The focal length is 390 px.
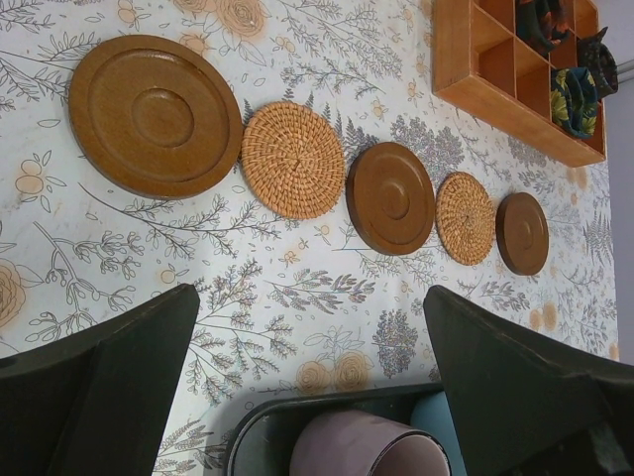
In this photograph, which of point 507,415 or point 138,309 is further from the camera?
point 138,309

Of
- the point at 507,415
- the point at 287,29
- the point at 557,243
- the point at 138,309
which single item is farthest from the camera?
the point at 557,243

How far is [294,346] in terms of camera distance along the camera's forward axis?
1.000ft

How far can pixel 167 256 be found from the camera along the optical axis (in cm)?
25.7

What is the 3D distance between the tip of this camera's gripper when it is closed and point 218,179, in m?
0.151

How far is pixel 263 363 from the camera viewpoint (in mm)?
288

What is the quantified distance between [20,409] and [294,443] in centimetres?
26.6

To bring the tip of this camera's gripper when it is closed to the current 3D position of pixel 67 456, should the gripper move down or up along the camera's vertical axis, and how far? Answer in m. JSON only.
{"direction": "down", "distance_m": 0.022}

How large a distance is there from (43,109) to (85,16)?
0.226ft

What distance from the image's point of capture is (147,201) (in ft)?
0.828

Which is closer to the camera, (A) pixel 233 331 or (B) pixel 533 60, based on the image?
(A) pixel 233 331

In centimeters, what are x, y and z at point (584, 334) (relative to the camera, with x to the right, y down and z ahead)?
(41.5, 14.3, 59.5)

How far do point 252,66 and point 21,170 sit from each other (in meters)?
0.177

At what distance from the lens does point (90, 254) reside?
23.1 centimetres

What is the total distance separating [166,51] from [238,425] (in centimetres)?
25.5

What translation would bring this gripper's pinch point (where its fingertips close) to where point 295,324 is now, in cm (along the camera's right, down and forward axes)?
(-1.5, 4.6, 15.8)

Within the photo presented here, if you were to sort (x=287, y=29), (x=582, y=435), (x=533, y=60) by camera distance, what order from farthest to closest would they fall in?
(x=533, y=60), (x=287, y=29), (x=582, y=435)

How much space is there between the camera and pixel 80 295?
0.743 feet

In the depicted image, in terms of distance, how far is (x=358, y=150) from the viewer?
36.2 cm

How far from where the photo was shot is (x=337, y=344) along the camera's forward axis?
0.328 metres

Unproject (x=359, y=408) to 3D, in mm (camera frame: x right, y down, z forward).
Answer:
(34, 142, 331)

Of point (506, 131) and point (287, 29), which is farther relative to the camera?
point (506, 131)

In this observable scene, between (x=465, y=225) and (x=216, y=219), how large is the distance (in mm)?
286

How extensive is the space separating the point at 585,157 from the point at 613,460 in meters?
0.643

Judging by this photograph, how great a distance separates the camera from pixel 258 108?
30.6cm

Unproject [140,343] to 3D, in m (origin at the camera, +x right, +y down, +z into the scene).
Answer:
(-0.048, 0.027, 0.102)

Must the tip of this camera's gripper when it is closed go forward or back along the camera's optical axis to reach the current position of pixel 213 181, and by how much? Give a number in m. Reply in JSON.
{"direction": "forward", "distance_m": 0.118}
